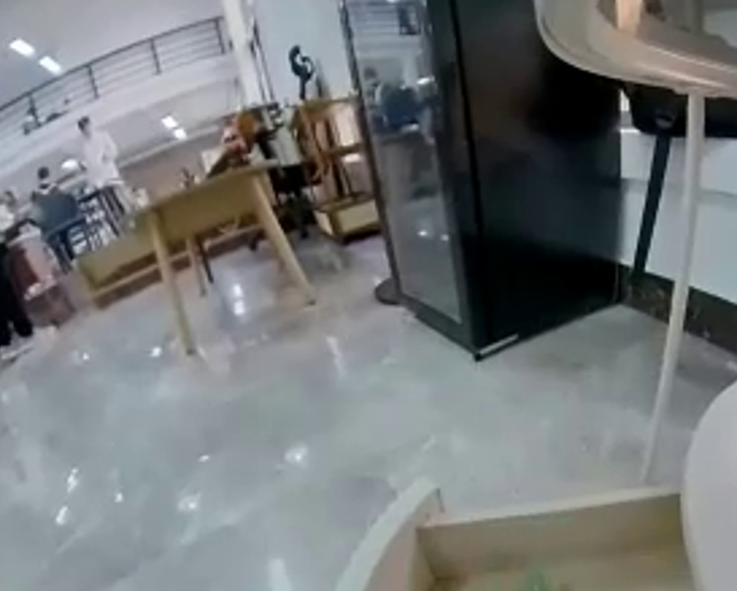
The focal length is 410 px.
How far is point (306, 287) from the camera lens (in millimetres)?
1459

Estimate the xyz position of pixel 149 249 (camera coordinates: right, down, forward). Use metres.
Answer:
(-0.699, -0.176, 1.354)

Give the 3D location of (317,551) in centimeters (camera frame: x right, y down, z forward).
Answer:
(-8.1, 32.4, 46.6)

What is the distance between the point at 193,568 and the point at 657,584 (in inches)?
23.76

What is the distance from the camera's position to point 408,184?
2.880ft

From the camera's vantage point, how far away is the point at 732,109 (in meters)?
0.521

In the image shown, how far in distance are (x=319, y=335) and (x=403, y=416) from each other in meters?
0.524

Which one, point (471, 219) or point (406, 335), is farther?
point (406, 335)

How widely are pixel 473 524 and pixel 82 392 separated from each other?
5.516 feet

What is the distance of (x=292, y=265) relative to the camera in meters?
1.425

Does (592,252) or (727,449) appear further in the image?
(592,252)

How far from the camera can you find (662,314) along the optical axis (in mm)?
779

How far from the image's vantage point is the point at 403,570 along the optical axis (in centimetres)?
24.1

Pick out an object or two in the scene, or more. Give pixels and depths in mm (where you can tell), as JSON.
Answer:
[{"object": "open wooden drawer", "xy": [465, 557], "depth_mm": 256}, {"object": "tall black glass-fronted cabinet", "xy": [471, 52]}]

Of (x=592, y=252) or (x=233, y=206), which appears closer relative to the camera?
(x=592, y=252)

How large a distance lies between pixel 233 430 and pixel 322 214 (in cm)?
185.3

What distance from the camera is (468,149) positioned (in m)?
0.696

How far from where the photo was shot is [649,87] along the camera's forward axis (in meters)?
0.617
